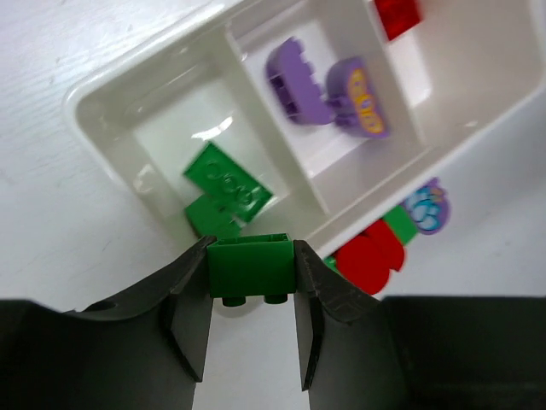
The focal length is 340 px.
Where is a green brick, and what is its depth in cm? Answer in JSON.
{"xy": [397, 218], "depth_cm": 28.5}
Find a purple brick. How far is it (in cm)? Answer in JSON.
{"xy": [353, 102], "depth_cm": 23.9}
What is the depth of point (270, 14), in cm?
23.5
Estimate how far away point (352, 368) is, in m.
0.05
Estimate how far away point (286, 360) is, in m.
0.32
